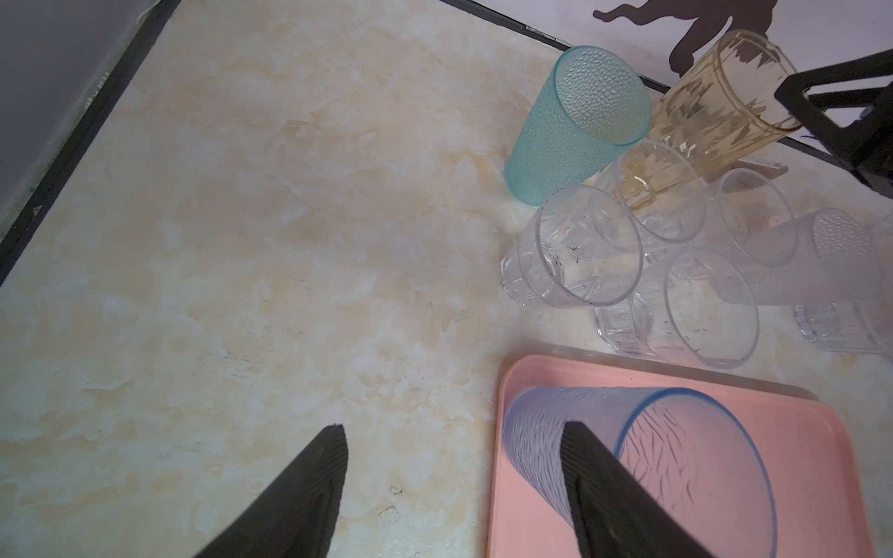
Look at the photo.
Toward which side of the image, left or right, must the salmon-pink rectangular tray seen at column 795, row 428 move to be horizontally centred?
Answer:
Left
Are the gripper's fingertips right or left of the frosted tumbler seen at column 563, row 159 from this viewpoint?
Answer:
Left
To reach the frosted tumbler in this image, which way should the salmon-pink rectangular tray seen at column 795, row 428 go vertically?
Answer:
Up
